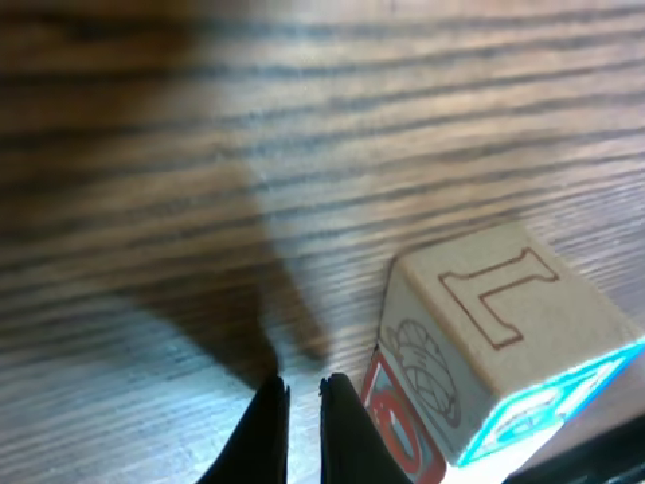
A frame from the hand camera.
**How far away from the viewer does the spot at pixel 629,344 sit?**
0.069 m

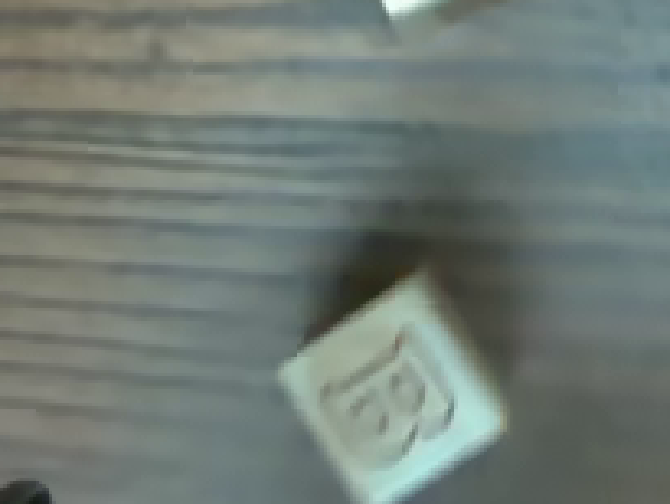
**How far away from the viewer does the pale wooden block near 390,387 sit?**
0.184 m

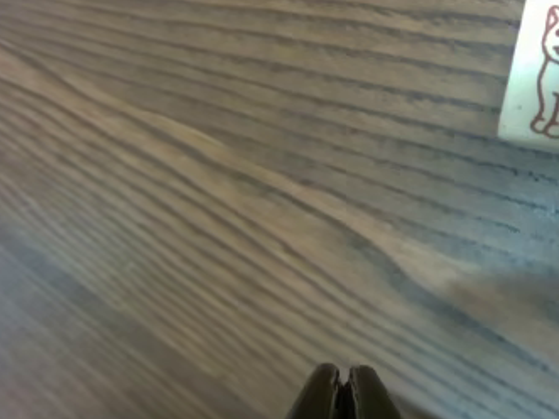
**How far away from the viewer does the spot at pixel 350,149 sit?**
0.153 m

